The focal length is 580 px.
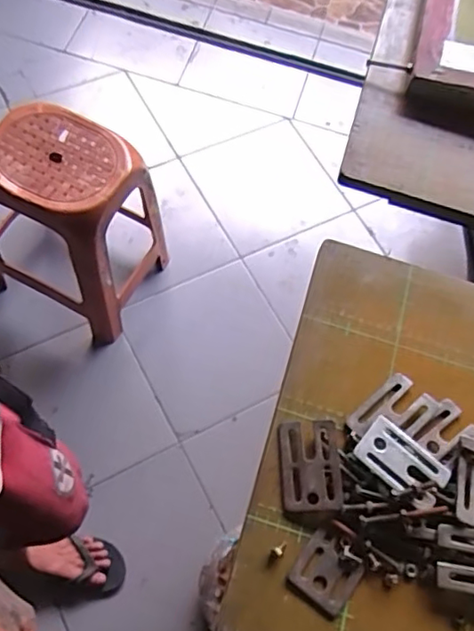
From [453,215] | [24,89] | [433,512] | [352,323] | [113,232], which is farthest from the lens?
[24,89]

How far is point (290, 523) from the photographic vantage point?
19.82 inches

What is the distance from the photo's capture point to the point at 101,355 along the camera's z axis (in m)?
1.468

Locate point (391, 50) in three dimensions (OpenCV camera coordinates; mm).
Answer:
(196, -337, 756)

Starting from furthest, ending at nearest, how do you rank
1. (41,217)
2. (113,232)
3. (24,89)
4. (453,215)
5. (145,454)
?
(24,89) → (113,232) → (145,454) → (41,217) → (453,215)

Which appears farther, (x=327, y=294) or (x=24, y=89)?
(x=24, y=89)

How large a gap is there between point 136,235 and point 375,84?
97.2 centimetres

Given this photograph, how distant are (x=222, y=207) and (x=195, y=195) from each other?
8.8cm

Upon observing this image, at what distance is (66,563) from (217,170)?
3.741 ft

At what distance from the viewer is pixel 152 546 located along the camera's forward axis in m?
1.288

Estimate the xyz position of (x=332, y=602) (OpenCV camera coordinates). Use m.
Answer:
(0.078, 0.236, 0.478)

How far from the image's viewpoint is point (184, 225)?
1.682 meters

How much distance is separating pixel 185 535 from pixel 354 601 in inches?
34.97

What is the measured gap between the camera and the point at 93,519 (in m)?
1.290

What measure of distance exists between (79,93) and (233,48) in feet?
1.658

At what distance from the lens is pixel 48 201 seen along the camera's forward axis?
113.1 centimetres

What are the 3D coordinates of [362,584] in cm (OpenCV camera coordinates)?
(10.6, 22.8, 49.3)

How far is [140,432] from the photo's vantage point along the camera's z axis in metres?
1.405

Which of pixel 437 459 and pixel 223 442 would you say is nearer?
pixel 437 459

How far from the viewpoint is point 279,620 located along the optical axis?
18.41 inches

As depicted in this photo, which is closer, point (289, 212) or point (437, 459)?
point (437, 459)

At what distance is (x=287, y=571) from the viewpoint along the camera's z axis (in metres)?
0.484

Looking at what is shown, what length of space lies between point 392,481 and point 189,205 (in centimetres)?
130.9
